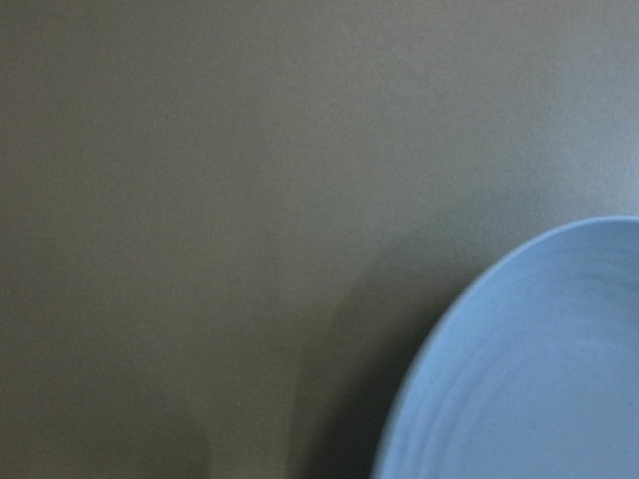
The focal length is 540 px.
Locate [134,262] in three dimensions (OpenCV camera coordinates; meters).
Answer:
(-0.054, 0.007, 0.162)

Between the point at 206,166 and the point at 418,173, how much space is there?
0.078m

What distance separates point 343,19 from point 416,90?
3.8 centimetres

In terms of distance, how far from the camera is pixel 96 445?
150 mm

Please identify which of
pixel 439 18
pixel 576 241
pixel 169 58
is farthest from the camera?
pixel 439 18

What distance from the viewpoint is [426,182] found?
20.2 centimetres

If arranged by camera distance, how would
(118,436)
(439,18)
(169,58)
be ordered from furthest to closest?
(439,18) > (169,58) > (118,436)

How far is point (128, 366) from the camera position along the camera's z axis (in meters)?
0.157

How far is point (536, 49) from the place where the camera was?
0.765 ft

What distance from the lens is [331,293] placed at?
182mm

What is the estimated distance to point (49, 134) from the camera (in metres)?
0.160

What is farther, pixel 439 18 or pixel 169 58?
pixel 439 18

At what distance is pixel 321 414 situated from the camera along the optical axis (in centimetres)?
17.4

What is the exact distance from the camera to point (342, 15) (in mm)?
201

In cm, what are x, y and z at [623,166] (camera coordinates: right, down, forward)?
(13.7, -3.3, 24.0)

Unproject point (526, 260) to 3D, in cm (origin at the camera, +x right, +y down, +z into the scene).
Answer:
(7.2, 0.7, 18.7)

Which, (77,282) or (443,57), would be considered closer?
(77,282)

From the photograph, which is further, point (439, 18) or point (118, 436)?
point (439, 18)

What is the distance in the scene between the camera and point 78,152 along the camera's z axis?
0.162m

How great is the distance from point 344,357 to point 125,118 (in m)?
0.102

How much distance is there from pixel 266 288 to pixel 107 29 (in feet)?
0.309

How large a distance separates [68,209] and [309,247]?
0.074 meters

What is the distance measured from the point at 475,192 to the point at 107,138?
5.20 inches
